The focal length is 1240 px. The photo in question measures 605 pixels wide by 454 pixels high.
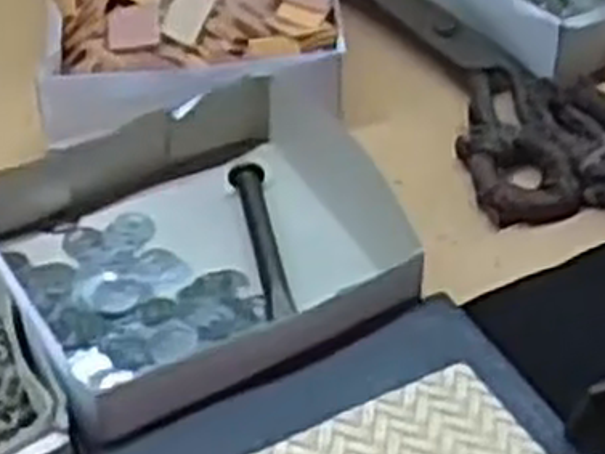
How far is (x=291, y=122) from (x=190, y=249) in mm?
72

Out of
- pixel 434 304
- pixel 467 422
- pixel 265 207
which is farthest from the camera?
pixel 265 207

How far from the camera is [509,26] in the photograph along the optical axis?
562 mm

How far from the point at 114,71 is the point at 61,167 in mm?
51

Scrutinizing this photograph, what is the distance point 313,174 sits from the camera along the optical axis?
0.519 metres

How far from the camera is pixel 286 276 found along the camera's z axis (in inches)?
18.94

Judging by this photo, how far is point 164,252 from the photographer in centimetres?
49.7

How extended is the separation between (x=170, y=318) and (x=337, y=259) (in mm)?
68

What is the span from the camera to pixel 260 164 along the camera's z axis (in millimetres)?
525

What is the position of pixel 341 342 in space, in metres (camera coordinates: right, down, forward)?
(0.014, 0.041, 0.437)

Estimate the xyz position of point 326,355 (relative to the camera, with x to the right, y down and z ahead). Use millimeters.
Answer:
(8, 45, 432)

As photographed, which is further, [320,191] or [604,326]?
[320,191]

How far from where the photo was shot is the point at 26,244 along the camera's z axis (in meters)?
0.493

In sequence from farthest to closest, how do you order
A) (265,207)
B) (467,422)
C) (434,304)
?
1. (265,207)
2. (434,304)
3. (467,422)

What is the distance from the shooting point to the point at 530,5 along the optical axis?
1.818 ft

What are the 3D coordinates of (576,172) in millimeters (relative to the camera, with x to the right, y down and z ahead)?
(115, -23, 512)

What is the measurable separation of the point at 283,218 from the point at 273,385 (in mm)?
101

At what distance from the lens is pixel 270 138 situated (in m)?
0.534

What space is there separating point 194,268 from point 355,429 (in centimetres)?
11.5

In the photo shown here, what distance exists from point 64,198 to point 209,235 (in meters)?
0.058

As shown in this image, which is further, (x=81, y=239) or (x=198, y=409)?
(x=81, y=239)

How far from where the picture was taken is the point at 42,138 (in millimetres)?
538
